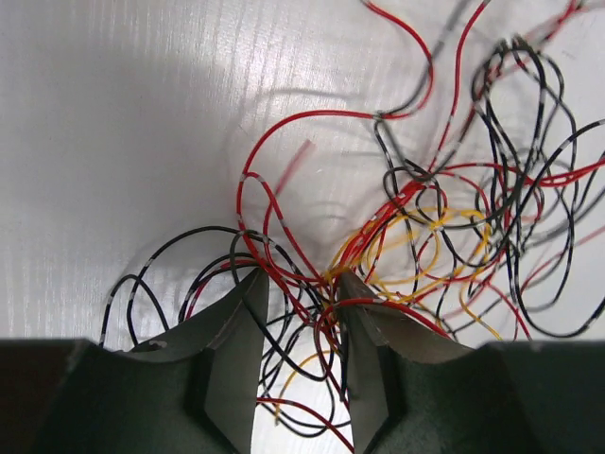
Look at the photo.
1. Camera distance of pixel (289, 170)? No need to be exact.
approximately 14 centimetres
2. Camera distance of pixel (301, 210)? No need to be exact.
approximately 15 centimetres
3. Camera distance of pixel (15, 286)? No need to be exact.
approximately 12 centimetres
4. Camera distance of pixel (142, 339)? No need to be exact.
approximately 15 centimetres
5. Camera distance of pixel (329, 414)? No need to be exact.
approximately 22 centimetres
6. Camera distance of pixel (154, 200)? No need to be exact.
approximately 12 centimetres
